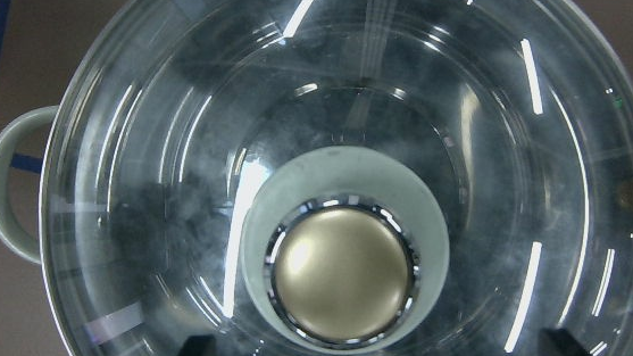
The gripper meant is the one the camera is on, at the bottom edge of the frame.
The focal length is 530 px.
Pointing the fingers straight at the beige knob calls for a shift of 0.009 metres to the left and 0.026 metres up.
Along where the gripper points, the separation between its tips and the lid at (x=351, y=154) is 0.013 metres.
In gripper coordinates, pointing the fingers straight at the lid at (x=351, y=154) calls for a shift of 0.006 metres to the left and 0.056 metres up.
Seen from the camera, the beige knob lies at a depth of 0.148 metres.
